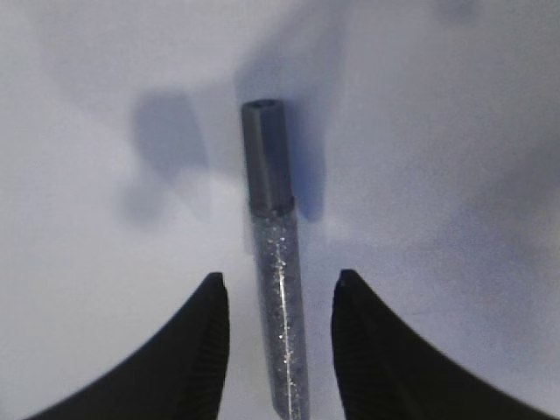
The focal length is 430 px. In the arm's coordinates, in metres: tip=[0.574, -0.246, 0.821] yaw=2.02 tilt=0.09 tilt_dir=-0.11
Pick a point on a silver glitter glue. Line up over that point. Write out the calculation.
Silver glitter glue: at (272, 220)
Going straight down, the gripper lands at: (278, 254)
Gap right in the picture ≈ -0.003 m
Gap up in the picture ≈ 0.012 m
Picture right, in the arm's axes = (cos(yaw), sin(yaw)) = (cos(2.02), sin(2.02)) = (-0.434, 0.901)
Picture up, in the arm's axes = (-sin(yaw), cos(yaw)) = (-0.901, -0.434)
Move = gap right × picture right + gap up × picture up = -0.003 × (-0.434, 0.901) + 0.012 × (-0.901, -0.434) = (-0.010, -0.008) m
Goal = tip + move = (0.574, -0.246) + (-0.010, -0.008) = (0.564, -0.254) m
Length of the move = √((-0.010)² + (-0.008)²) = 0.013 m
Lined up before the move (within 0.02 m)? 0.013 < 0.02, so yes
